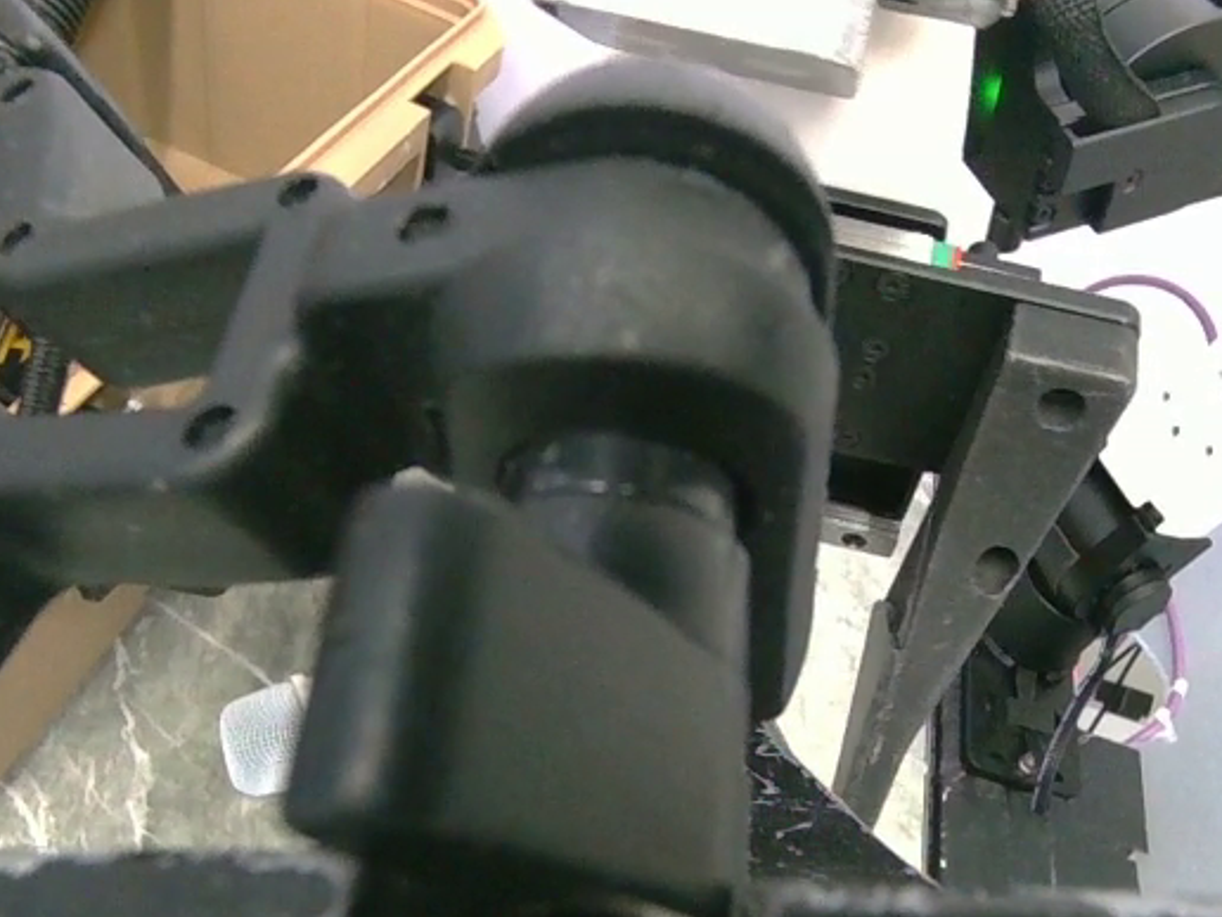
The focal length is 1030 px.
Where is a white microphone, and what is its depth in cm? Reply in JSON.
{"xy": [266, 716], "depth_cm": 41.0}
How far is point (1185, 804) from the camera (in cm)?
58.5
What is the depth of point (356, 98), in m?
0.59
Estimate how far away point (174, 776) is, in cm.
42.7
